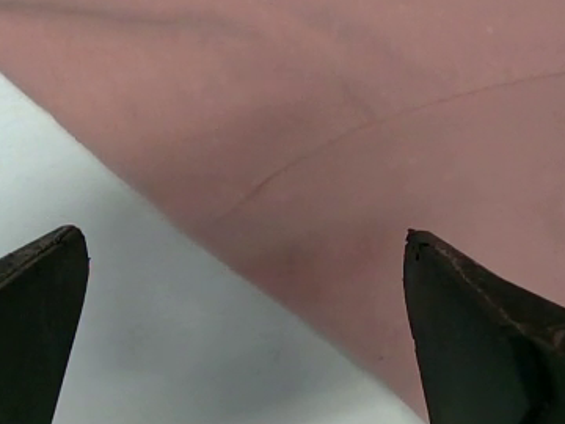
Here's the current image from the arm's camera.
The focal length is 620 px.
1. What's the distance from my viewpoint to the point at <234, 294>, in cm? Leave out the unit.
23.7
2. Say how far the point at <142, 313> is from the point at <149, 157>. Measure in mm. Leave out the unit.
61
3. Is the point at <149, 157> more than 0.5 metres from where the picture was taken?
no
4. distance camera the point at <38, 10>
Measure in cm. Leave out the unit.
19.9
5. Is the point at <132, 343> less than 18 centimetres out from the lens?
no
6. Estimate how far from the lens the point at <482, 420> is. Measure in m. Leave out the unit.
0.097
